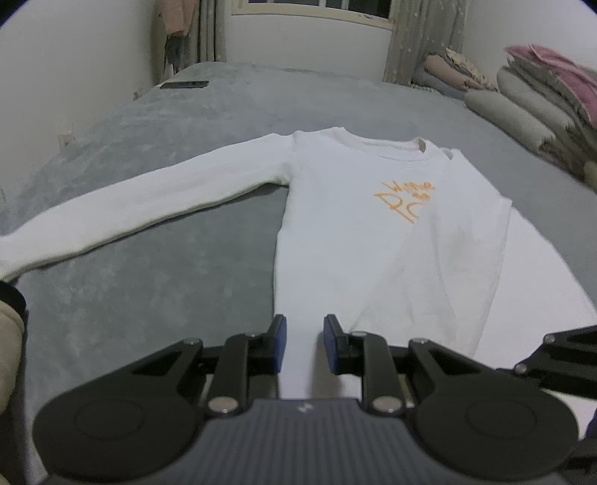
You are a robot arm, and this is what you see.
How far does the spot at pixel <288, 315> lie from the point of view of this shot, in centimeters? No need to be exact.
Approx. 17 centimeters.
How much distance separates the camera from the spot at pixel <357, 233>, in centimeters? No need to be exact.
Approx. 24 centimeters.
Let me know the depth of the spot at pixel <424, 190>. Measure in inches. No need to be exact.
Approx. 13 inches.
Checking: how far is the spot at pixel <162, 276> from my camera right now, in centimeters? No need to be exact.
Approx. 19 centimeters.
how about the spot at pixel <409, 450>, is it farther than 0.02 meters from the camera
Yes.
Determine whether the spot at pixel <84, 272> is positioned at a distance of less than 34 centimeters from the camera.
Yes.
